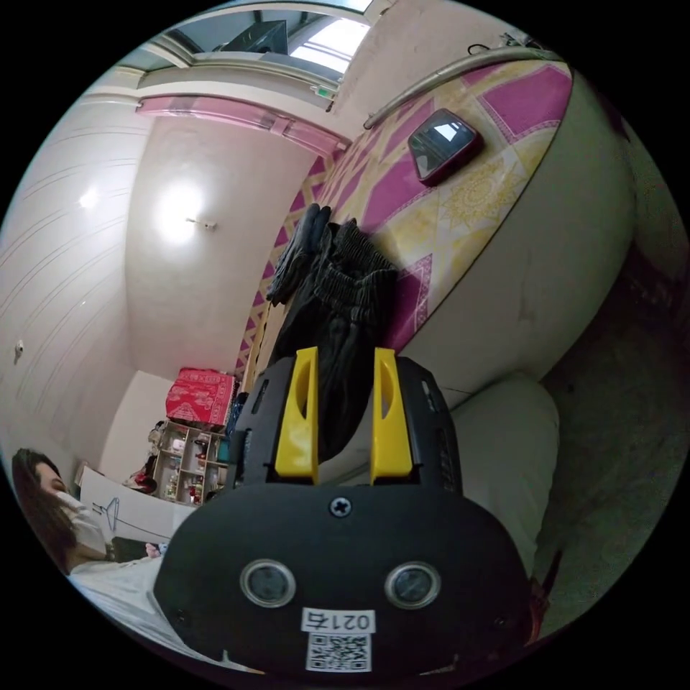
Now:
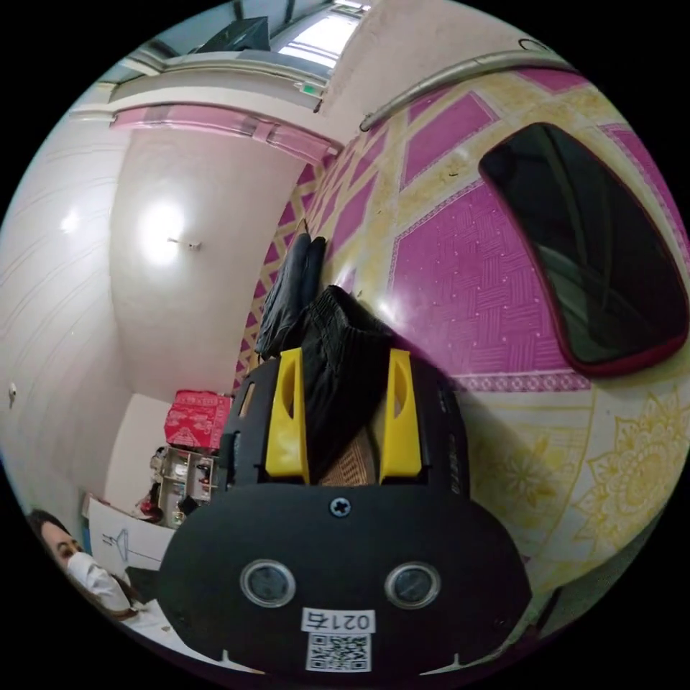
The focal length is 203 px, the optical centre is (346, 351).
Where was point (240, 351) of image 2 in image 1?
[245, 329]
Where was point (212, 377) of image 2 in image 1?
[216, 355]
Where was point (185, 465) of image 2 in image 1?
[183, 440]
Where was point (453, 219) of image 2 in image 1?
[402, 187]
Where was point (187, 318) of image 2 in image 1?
[197, 295]
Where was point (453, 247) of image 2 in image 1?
[398, 201]
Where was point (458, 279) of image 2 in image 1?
[397, 214]
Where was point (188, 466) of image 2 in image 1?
[186, 441]
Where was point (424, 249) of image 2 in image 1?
[385, 206]
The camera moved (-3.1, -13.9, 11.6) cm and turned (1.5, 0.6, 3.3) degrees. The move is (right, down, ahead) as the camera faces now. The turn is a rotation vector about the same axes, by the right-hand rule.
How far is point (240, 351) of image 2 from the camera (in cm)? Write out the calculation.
In image 1: (245, 329)
Lens distortion: too large to triangulate
Depth ~ 247.7 cm
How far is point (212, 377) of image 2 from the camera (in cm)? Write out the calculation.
In image 1: (216, 355)
Lens distortion: too large to triangulate
Depth ~ 268.5 cm
